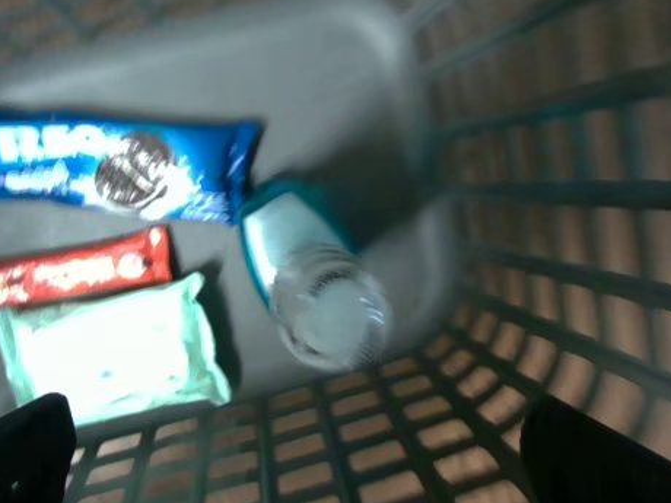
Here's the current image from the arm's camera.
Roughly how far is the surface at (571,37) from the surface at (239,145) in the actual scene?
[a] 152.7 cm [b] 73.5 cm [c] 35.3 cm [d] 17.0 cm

[d] 17.0 cm

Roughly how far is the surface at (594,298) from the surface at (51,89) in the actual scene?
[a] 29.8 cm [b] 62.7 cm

[a] 29.8 cm

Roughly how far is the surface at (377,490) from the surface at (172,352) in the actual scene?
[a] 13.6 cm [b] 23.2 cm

[a] 13.6 cm

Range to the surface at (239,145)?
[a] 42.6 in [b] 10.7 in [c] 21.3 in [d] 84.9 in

[b] 10.7 in

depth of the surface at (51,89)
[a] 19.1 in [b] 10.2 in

[b] 10.2 in

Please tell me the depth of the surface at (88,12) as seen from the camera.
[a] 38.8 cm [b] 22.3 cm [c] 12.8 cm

[b] 22.3 cm

